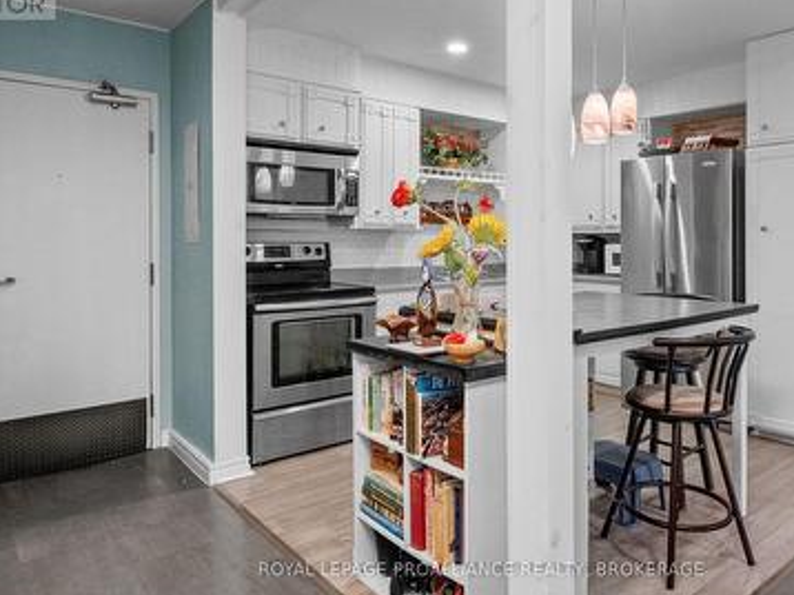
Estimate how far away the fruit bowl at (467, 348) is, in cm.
184.5
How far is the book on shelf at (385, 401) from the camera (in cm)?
209.6
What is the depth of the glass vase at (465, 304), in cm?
205.3
